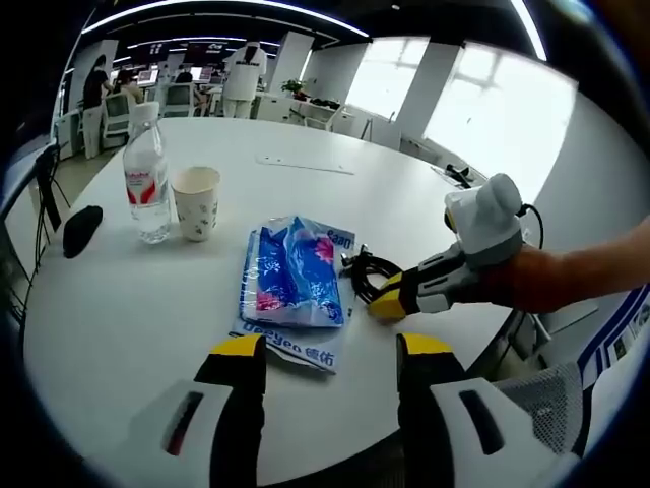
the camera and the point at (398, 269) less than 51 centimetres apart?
yes
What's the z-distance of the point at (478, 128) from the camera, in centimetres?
189.0 centimetres
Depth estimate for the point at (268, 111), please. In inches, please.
106.4 inches
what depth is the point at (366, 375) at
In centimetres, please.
18.8 centimetres
